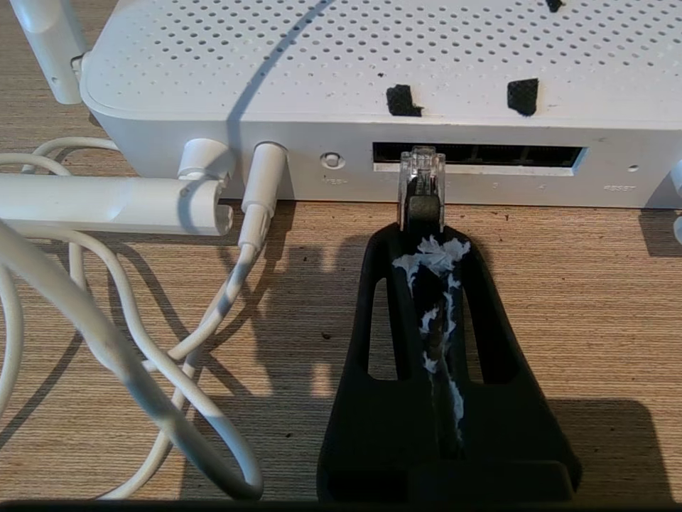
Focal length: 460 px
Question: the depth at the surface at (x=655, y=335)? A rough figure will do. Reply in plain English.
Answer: About 0.11 metres from the camera.

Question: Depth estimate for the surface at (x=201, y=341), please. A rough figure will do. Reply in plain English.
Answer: Roughly 0.11 metres from the viewpoint.

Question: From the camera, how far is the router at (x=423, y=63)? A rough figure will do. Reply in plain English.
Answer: It's about 0.12 metres away.

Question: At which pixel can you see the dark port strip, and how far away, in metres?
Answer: (x=509, y=156), 0.12 metres

